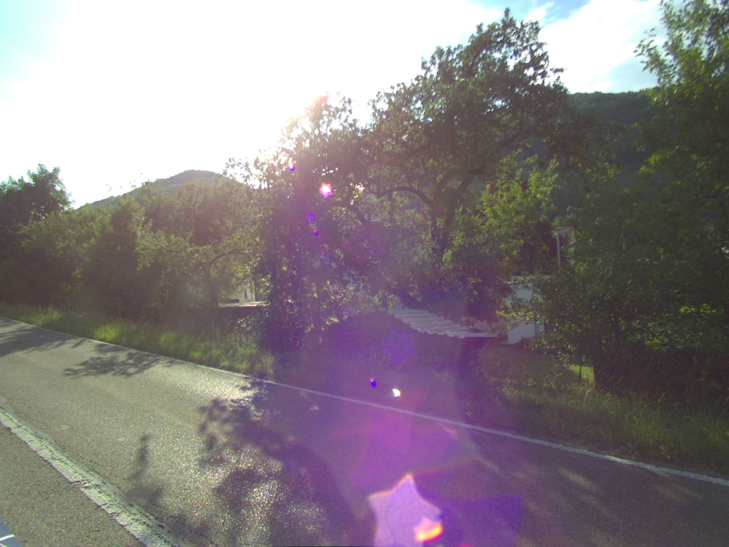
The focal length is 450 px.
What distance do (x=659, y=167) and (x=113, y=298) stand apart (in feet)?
52.6

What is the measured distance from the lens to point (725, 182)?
5306 millimetres

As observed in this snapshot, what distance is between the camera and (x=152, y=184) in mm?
23411

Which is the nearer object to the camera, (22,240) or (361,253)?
(361,253)

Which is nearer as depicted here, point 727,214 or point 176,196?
point 727,214

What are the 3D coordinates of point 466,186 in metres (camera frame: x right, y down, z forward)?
(2.65, -2.22, 12.13)

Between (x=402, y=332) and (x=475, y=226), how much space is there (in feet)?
13.2

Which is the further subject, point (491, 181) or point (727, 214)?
point (491, 181)

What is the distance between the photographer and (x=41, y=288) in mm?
21895

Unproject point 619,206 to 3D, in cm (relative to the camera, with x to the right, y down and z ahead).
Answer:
(347, -90, 651)

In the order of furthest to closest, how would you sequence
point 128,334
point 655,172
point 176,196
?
point 176,196 → point 128,334 → point 655,172

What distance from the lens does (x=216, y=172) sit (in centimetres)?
1126

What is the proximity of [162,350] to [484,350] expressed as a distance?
6.30 m

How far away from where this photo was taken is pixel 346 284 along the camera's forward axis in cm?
917

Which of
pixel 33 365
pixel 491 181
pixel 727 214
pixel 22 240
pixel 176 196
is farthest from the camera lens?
pixel 22 240

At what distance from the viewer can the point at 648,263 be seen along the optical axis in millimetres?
4984

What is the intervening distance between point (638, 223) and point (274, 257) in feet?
18.9

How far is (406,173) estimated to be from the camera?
10.5 metres

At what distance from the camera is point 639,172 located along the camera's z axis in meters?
6.32

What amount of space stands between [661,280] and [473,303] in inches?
200

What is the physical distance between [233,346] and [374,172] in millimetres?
4846

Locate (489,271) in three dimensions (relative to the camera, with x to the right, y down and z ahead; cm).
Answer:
(289, -3, 1087)

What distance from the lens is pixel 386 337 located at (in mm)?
9287
